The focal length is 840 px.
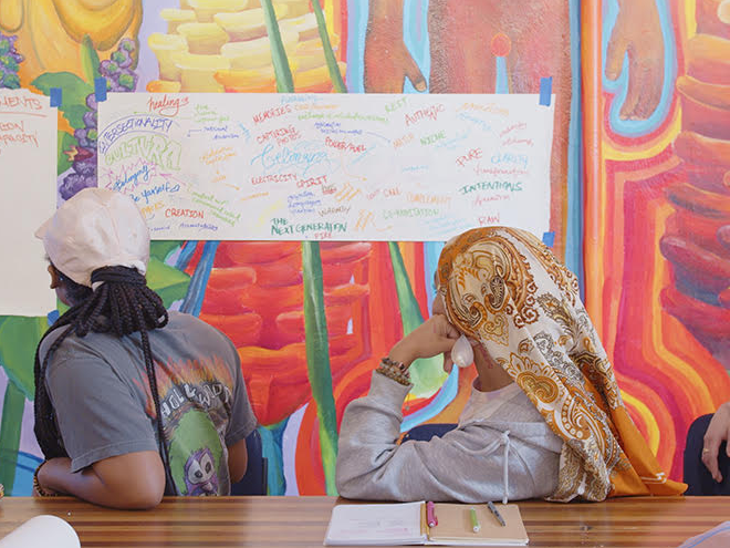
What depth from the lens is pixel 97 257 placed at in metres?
1.95

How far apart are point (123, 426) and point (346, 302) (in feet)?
5.90

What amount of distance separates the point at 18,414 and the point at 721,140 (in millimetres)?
3062

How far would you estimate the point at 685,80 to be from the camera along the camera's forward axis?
3.39 m

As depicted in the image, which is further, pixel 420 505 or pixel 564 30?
pixel 564 30

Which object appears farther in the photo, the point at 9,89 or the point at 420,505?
the point at 9,89

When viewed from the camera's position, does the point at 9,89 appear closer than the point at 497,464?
No

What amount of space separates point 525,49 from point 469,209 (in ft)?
2.24

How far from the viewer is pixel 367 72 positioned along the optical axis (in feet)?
11.1

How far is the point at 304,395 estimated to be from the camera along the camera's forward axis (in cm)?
343

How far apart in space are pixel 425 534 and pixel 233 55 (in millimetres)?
2483

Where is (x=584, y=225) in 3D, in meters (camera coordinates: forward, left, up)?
(3.42, -0.88, 0.20)

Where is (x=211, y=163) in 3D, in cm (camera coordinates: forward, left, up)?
(338, 62, 45)

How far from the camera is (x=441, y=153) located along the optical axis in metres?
3.40

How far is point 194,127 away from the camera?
338 cm

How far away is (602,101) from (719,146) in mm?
505

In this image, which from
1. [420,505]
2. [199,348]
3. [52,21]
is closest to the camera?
[420,505]

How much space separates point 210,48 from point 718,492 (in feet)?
7.98

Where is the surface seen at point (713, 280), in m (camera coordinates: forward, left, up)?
(3.44, -1.41, -0.03)

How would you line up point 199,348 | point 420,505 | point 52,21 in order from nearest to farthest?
point 420,505
point 199,348
point 52,21

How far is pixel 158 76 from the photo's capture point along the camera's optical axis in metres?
3.38

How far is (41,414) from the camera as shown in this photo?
188cm

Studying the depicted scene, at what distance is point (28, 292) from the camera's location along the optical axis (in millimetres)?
3409
